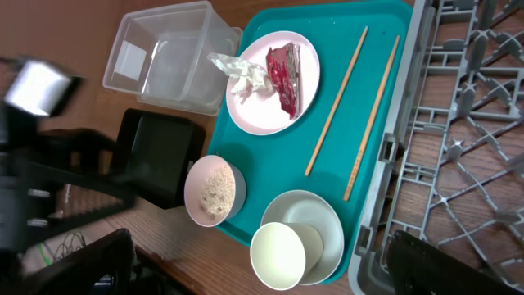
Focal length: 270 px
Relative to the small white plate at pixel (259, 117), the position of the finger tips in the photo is lower.
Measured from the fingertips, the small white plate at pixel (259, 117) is 0.388m away.
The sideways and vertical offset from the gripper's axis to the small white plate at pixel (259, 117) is 0.004m to the left and 0.079m down.
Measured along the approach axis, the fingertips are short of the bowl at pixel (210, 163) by 0.351m.
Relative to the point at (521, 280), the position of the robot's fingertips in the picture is higher.
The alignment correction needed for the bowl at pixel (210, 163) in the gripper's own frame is 0.092m to the left and 0.156m down.
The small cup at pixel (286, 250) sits 0.241m from the gripper's fingertips.
